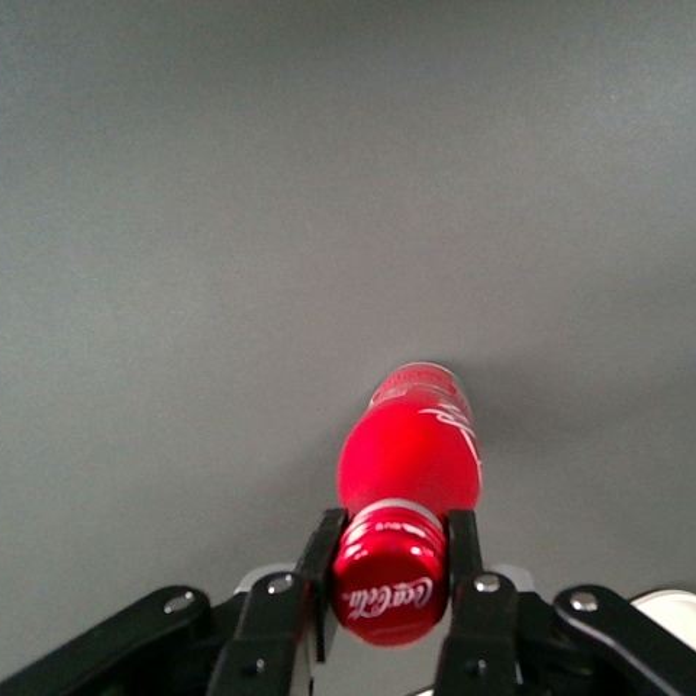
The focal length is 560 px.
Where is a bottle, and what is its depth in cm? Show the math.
Position in the image: (411, 460)
Opposite edges: (339, 501), (471, 507)
Span in the image = √((471 − 339)² + (507 − 501)²) = 132 px
Real span ≈ 3.9 cm
Distance = focal length × real span / span in the image = 560 × 3.9 / 132 = 16.5 cm
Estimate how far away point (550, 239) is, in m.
0.304
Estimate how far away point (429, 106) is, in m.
0.296
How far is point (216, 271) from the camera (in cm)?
30.0
